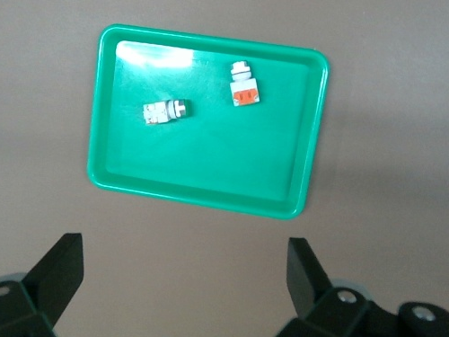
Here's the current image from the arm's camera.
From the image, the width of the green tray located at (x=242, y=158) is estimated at 0.338m.
